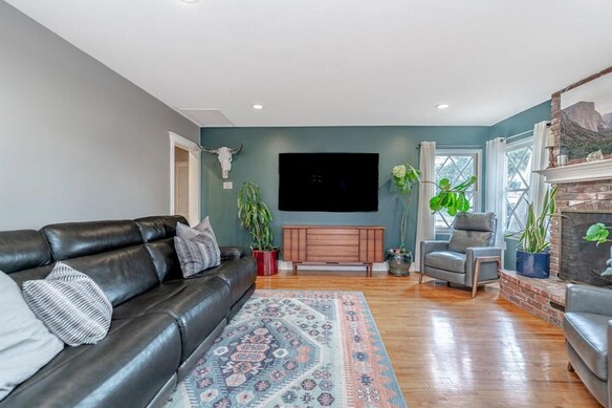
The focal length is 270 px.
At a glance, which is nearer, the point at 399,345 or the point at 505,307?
the point at 399,345

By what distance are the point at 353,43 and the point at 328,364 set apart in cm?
236

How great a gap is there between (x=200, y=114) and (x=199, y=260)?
2.34 metres

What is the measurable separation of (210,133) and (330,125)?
206cm

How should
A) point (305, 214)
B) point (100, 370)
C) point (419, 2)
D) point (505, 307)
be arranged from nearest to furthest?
point (100, 370) → point (419, 2) → point (505, 307) → point (305, 214)

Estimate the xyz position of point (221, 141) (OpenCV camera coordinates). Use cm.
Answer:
(-143, -107, 468)

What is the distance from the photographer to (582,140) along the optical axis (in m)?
2.67

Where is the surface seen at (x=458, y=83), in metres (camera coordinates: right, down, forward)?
(1.58, -1.24, 2.76)

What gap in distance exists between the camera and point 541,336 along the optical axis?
7.46 ft

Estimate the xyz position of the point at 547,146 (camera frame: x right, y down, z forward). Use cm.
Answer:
(276, -65, 302)

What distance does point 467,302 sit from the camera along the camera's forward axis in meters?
3.03

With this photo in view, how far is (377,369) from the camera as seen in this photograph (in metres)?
1.81

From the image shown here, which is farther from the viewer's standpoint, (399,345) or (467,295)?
(467,295)

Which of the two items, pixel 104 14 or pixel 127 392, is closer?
pixel 127 392

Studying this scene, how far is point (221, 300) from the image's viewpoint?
82.2 inches

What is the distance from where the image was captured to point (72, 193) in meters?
2.26

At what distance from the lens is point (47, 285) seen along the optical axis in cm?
134

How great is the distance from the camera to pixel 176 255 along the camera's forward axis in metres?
2.64

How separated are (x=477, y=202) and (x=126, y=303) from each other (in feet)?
15.8

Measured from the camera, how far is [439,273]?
354 cm

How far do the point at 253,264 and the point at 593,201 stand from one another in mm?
3460

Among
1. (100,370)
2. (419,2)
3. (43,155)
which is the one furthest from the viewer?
(43,155)

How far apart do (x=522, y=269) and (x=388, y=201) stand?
1.98 metres
